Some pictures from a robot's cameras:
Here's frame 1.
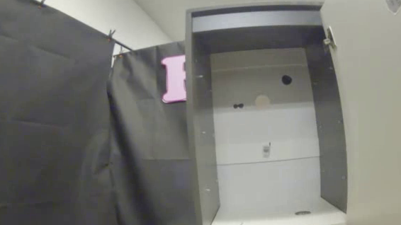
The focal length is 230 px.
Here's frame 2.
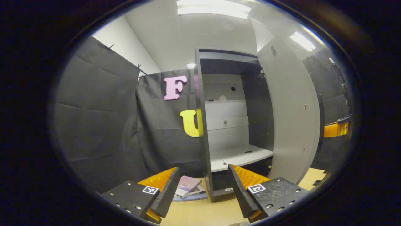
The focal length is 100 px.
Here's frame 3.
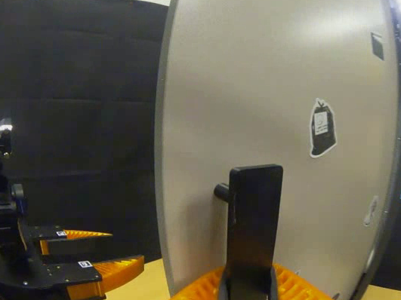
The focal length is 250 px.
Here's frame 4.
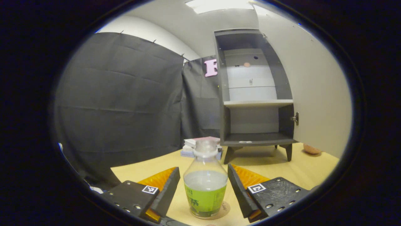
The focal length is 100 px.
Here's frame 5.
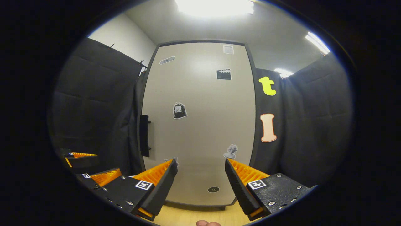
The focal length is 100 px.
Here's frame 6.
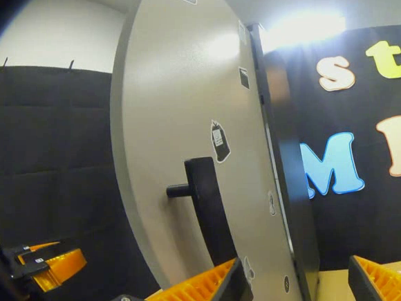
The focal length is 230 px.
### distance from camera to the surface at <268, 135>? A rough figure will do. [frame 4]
49 centimeters

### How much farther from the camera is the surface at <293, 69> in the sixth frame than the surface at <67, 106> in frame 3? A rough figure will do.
35 centimeters

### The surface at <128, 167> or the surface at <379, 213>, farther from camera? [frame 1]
the surface at <128, 167>

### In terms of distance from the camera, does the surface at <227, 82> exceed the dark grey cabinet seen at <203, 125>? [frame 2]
yes

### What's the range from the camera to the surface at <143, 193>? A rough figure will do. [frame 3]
92 centimeters

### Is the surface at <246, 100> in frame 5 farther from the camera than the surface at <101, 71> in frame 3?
no

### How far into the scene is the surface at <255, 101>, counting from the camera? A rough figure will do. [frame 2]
59 centimeters

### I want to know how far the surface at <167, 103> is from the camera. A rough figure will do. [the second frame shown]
103 centimeters

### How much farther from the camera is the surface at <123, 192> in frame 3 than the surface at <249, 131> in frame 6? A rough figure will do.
51 centimeters

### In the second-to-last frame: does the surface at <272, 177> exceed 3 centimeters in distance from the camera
yes

